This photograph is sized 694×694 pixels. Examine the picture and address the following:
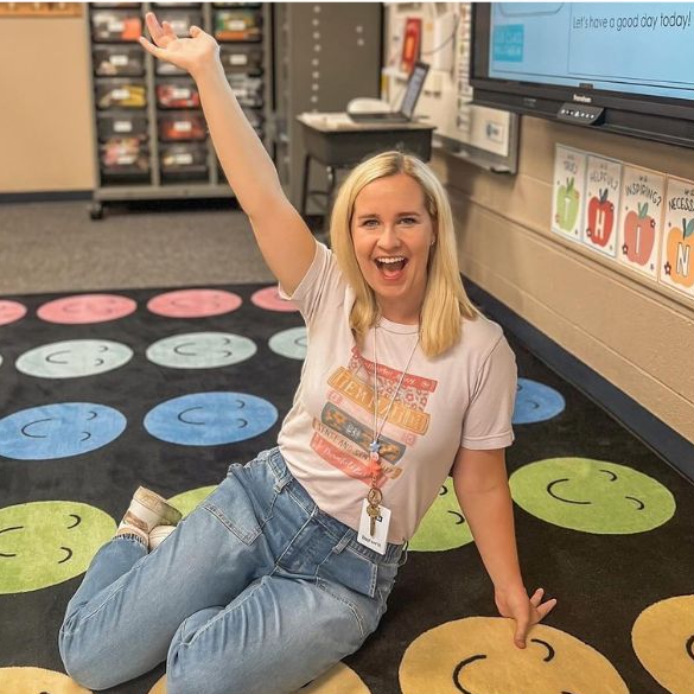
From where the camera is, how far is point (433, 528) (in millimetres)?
1915

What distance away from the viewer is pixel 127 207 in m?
5.60

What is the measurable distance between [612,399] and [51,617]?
5.20 ft

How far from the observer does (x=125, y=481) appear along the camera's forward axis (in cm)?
206

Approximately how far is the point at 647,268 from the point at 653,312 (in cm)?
11

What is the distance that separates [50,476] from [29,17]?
4.13 metres

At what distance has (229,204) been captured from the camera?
18.6ft

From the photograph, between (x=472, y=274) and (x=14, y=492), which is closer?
(x=14, y=492)

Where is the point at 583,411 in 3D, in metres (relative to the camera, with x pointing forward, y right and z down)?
(2.54, 0.63, 0.17)

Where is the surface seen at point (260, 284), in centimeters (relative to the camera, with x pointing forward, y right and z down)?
(383, -36, -26)

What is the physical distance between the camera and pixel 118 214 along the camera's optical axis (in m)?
5.42

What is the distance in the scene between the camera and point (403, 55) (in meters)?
4.17

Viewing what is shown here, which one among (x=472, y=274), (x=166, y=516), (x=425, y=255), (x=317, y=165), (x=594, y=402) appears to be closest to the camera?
(x=425, y=255)

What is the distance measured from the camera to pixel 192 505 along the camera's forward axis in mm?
1941

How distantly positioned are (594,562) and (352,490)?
0.63m

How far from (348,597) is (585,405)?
53.9 inches

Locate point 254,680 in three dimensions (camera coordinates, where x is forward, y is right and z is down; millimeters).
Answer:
(1286, -128, 463)

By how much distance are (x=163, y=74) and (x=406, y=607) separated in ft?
14.2

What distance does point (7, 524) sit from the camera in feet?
6.15

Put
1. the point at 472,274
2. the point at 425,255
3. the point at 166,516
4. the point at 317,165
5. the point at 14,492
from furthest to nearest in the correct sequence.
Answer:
the point at 317,165, the point at 472,274, the point at 14,492, the point at 166,516, the point at 425,255

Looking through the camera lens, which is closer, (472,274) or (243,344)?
(243,344)

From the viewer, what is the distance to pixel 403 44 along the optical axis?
4.18 meters

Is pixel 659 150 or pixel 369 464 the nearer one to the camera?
pixel 369 464
